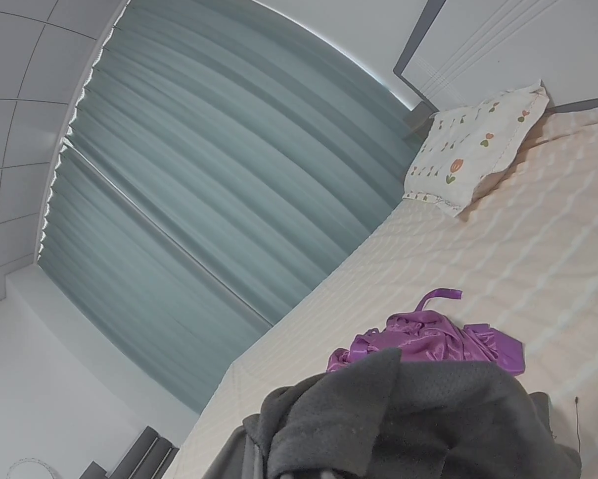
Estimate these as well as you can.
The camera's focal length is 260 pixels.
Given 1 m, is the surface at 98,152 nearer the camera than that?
Nope
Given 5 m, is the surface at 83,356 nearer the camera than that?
Yep
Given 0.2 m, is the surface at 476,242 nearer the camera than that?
Nope
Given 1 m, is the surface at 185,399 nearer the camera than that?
Nope
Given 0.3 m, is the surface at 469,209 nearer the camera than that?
Nope
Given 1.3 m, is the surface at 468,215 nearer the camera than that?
Yep
